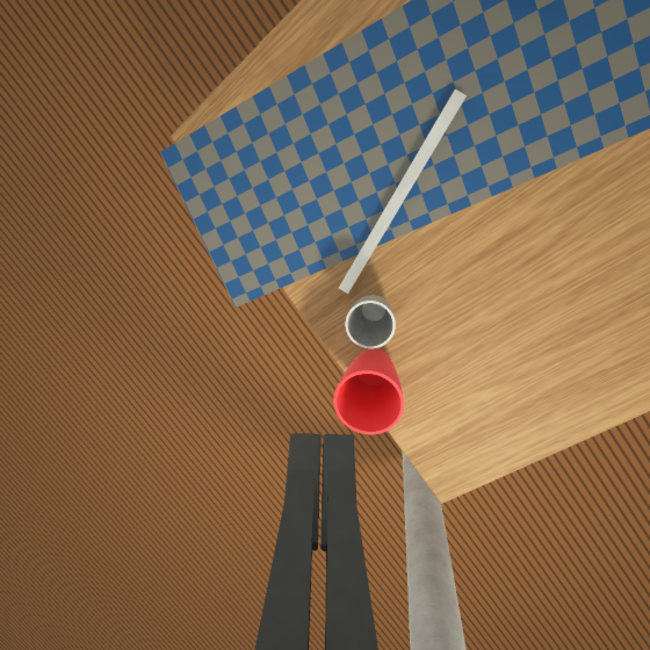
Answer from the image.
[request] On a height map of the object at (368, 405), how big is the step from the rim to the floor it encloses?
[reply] 9.6 centimeters
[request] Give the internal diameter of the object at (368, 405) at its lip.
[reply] 6.7 centimeters
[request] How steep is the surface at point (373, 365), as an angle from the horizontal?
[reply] 86 degrees
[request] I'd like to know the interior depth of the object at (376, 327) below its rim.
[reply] 7.4 centimeters
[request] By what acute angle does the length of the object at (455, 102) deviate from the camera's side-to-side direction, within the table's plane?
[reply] 60 degrees
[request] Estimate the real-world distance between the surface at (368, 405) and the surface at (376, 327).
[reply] 9.4 centimeters
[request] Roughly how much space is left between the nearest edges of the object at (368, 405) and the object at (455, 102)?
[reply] 7.6 centimeters
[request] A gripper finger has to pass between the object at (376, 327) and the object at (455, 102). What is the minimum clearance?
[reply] 1.7 centimeters
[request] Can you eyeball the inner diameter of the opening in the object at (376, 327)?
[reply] 4.8 centimeters
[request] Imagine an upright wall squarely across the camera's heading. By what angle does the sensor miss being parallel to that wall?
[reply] 72 degrees
